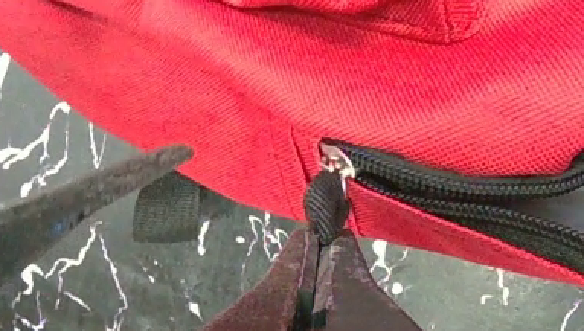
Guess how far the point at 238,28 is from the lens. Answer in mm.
Around 186 millimetres

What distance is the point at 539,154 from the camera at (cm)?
Around 14.6 centimetres

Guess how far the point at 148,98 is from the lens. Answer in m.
Around 0.228 metres

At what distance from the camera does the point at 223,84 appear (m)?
Around 0.202 metres

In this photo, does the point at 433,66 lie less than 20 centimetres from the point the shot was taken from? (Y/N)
Y

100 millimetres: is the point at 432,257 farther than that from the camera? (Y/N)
Y

